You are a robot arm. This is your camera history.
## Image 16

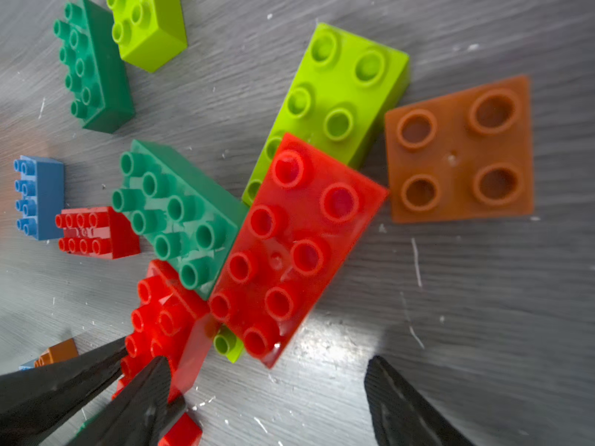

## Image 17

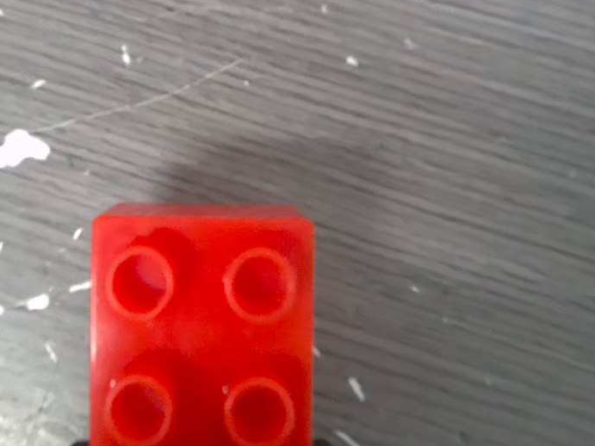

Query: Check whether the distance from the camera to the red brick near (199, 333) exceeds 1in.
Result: Yes.
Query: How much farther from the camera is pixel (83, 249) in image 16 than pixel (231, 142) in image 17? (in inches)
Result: 1.7
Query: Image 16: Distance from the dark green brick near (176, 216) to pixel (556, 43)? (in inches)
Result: 5.0
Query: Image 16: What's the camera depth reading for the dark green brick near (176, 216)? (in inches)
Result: 3.6
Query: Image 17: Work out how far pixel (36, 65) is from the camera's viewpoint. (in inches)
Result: 4.2
